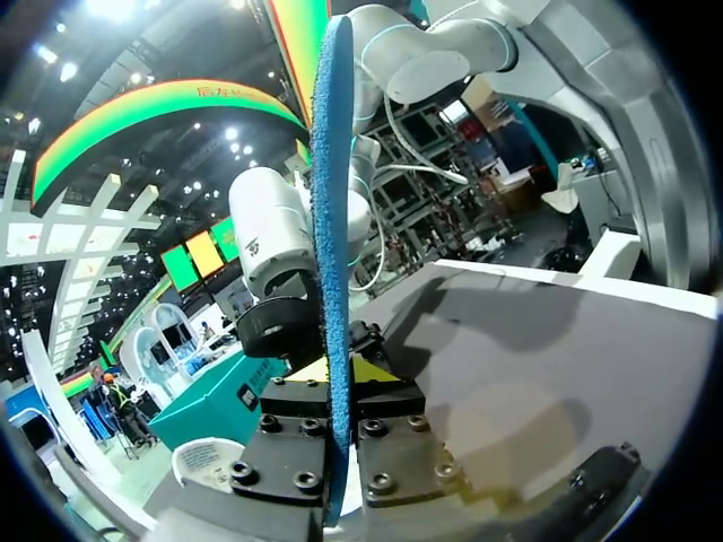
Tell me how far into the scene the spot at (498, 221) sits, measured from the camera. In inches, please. 95.3 inches.
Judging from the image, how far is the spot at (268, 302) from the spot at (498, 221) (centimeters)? 293.1 centimeters.
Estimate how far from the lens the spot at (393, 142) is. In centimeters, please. 217.3 centimeters.
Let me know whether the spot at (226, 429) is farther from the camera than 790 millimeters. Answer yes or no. No.
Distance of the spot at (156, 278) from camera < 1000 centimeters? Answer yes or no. Yes.
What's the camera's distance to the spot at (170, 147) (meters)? 3.527 meters.
